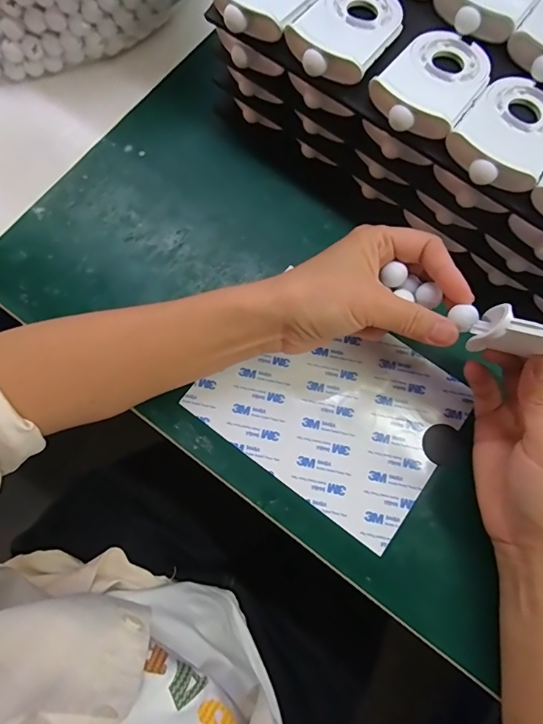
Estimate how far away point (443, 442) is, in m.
0.31
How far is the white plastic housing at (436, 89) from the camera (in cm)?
27.9
